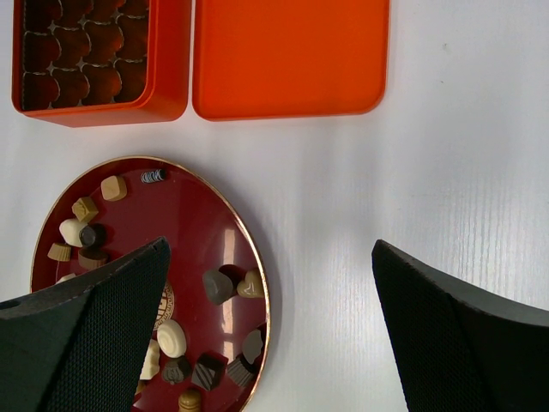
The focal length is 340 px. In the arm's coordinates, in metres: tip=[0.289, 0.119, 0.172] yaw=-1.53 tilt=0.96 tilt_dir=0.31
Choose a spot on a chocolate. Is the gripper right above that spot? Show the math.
Chocolate: at (172, 339)
Spot straight below the gripper: (336, 233)
Gap right in the image ≈ -0.160 m
Gap up in the image ≈ -0.110 m
Image right, in the arm's axes = (cos(yaw), sin(yaw)) = (cos(-1.53), sin(-1.53)) = (0.041, -0.999)
Image up, in the arm's axes = (-sin(yaw), cos(yaw)) = (0.999, 0.041)
Move = gap right × image right + gap up × image up = -0.160 × (0.041, -0.999) + (-0.110) × (0.999, 0.041) = (-0.116, 0.155) m
Goal = tip + move = (0.289, 0.119) + (-0.116, 0.155) = (0.173, 0.274) m
Distance to move = √((-0.116)² + 0.155²) = 0.194 m
Lined up (within 0.02 m)? 0.194 ≥ 0.02, so no
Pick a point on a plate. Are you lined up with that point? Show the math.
Plate: at (184, 219)
Spot straight below the gripper: (336, 233)
Gap right in the image ≈ -0.155 m
Gap up in the image ≈ 0.010 m
Image right, in the arm's axes = (cos(yaw), sin(yaw)) = (cos(-1.53), sin(-1.53)) = (0.041, -0.999)
Image up, in the arm's axes = (-sin(yaw), cos(yaw)) = (0.999, 0.041)
Move = gap right × image right + gap up × image up = -0.155 × (0.041, -0.999) + 0.010 × (0.999, 0.041) = (0.004, 0.155) m
Goal = tip + move = (0.289, 0.119) + (0.004, 0.155) = (0.293, 0.274) m
Distance to move = √(0.004² + 0.155²) = 0.155 m
Lined up (within 0.02 m)? 0.155 ≥ 0.02, so no
